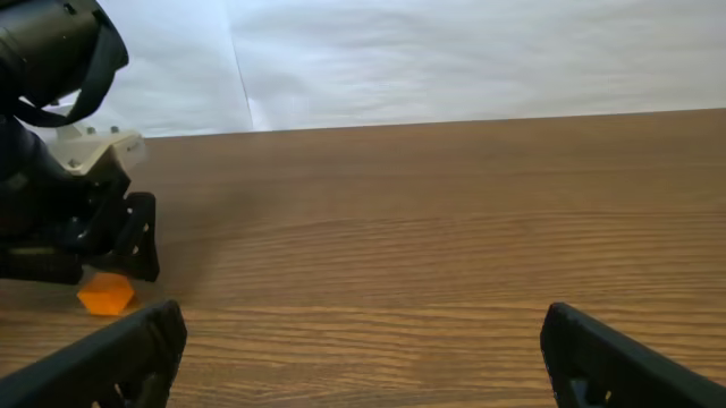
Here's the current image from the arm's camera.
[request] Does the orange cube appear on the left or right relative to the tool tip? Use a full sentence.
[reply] Relative to my fingers, the orange cube is on my left.
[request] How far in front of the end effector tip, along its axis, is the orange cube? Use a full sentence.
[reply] Moving straight along its axis, the tool tip reaches the level of the orange cube after 17 cm.
